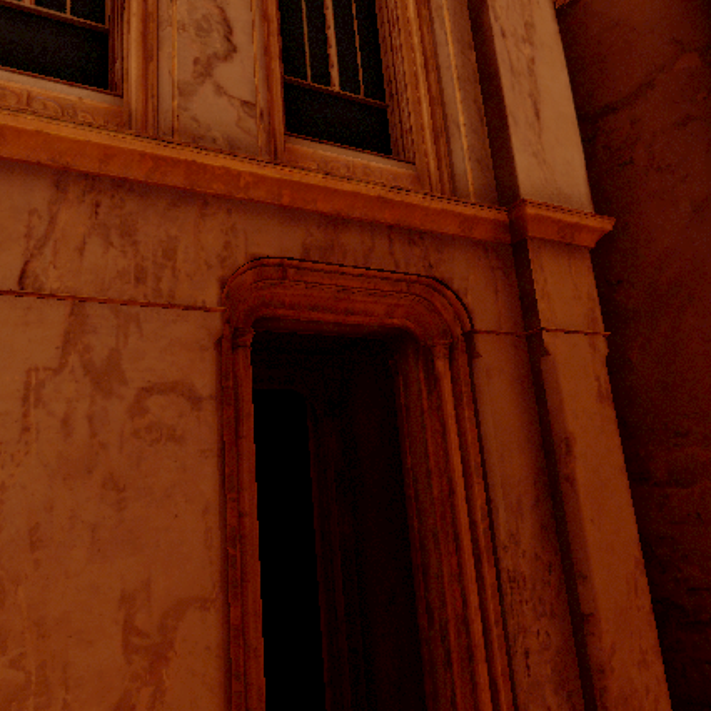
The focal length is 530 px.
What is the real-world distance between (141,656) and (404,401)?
8.10 feet

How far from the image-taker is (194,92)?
10.8ft

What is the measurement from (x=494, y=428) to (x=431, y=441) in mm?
441

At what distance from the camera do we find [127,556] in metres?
2.45

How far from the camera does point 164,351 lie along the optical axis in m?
2.79

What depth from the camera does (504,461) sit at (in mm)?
3738

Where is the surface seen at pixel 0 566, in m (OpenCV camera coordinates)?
(-1.57, 0.94, 2.19)

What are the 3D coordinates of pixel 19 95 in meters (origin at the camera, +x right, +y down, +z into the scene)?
(-1.97, -1.51, 3.01)

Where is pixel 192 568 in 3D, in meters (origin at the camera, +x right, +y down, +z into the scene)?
(-0.83, 1.07, 2.58)

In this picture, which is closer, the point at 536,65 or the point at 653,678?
the point at 653,678

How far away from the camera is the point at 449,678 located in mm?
3515

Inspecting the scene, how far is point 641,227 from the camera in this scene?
5.34m

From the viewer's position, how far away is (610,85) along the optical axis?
573 cm

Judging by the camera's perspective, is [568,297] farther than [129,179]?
Yes

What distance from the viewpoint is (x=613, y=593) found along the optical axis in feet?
12.1

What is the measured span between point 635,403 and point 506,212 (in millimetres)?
2273

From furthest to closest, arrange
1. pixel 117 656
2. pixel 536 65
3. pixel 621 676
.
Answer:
1. pixel 536 65
2. pixel 621 676
3. pixel 117 656

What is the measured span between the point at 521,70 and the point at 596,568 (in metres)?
3.86

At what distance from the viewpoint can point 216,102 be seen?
3.35m

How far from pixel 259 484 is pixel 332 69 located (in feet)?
18.1

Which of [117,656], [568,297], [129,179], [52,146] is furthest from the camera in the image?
[568,297]

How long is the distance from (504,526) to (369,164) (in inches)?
110

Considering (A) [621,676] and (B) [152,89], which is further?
(A) [621,676]
